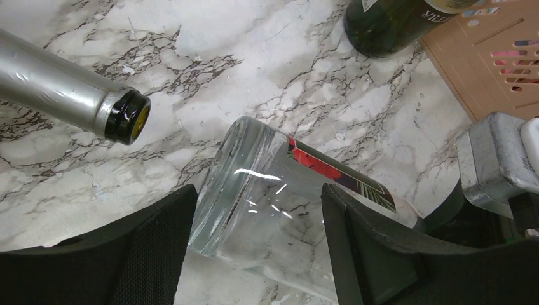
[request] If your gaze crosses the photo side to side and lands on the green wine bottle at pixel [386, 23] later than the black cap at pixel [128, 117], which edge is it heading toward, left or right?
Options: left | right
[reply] right
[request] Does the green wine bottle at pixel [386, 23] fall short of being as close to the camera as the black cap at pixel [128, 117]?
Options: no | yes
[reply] yes
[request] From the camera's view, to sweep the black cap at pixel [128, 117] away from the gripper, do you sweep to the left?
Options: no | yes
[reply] yes
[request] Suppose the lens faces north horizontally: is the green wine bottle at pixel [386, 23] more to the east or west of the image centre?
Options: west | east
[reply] east
